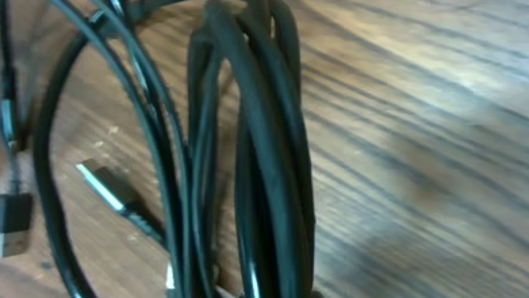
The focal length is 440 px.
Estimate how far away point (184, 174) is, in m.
0.166
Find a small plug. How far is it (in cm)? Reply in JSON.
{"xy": [12, 221], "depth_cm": 21.3}
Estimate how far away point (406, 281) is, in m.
0.144
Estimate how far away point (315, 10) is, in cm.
16.1
